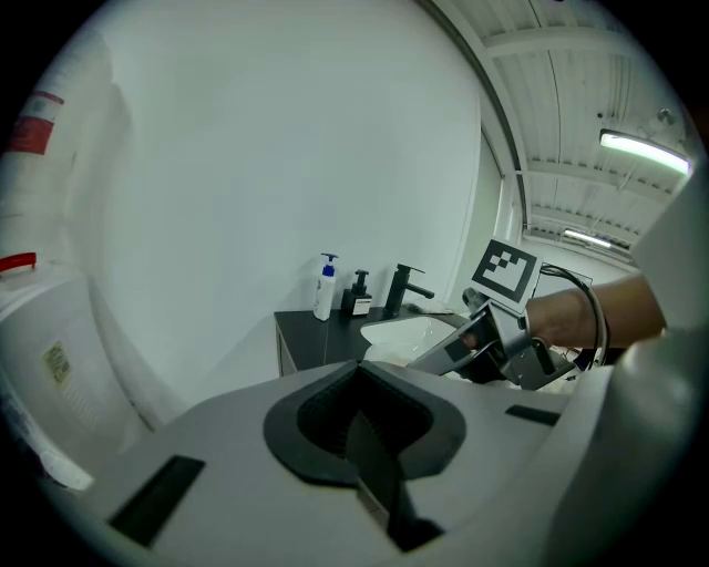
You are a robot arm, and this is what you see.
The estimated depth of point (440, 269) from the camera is 85.2cm.
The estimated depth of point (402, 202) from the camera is 56.4cm.
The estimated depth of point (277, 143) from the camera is 30.3cm.
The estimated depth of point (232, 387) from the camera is 39.7cm.
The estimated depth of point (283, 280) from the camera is 41.5cm.
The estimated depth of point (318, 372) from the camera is 9.0cm.
